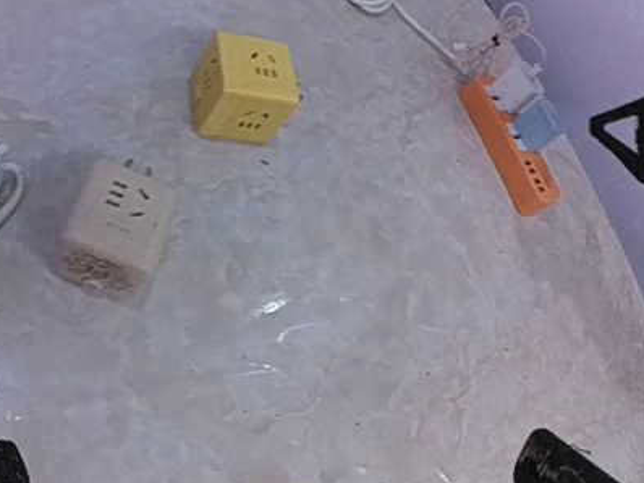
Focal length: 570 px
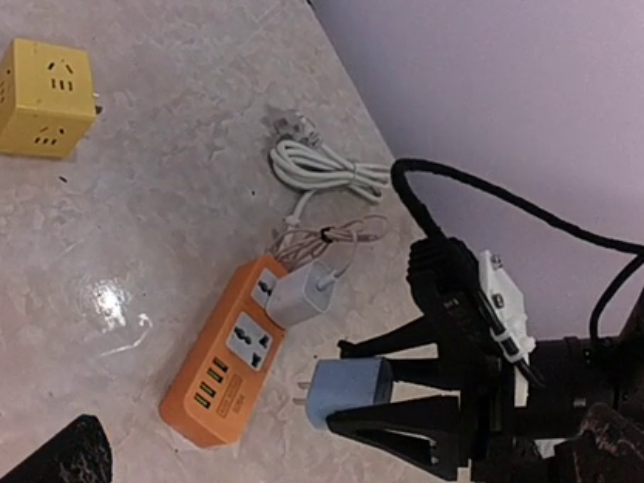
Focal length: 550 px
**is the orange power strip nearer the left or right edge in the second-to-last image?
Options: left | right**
right

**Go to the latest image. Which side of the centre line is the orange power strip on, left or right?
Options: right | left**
left

